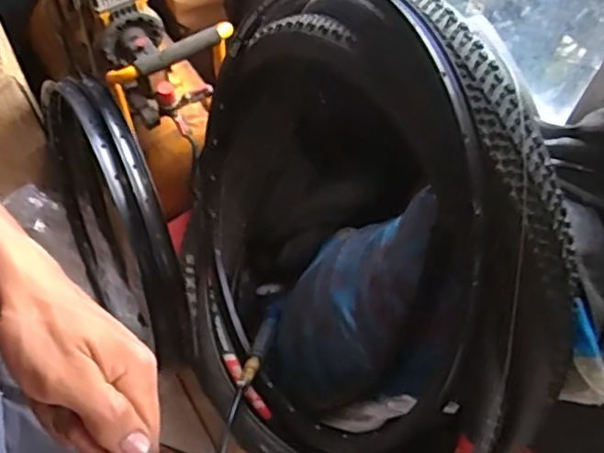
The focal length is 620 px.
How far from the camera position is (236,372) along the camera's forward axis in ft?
3.34

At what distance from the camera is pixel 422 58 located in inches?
25.05

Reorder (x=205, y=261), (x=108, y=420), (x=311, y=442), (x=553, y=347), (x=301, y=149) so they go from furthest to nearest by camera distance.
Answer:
(x=301, y=149), (x=205, y=261), (x=311, y=442), (x=553, y=347), (x=108, y=420)

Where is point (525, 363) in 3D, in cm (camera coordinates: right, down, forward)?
(22.0, 13.5, 63.2)

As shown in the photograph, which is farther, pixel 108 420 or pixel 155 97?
pixel 155 97

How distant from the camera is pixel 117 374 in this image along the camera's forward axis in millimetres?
328

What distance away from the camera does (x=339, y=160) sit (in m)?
1.20

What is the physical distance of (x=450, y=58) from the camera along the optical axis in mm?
624

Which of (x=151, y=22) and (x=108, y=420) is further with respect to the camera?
(x=151, y=22)

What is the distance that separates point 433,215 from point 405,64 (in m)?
0.19

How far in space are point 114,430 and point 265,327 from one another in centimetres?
74.5

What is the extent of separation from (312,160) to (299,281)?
0.27m

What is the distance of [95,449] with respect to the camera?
12.87 inches

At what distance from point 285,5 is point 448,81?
1.071 ft

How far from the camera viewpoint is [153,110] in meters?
1.15

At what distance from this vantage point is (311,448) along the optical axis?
2.859ft

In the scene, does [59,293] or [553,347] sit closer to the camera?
[59,293]

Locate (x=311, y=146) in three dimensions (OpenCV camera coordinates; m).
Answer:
(0.018, -0.156, 1.200)

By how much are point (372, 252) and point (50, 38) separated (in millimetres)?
917

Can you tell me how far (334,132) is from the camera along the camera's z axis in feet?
3.83

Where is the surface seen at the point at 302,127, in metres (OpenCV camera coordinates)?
(0.000, -0.189, 1.183)

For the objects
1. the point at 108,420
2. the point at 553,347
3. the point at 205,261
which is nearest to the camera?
the point at 108,420

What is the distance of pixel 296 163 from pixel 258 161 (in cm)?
7.8
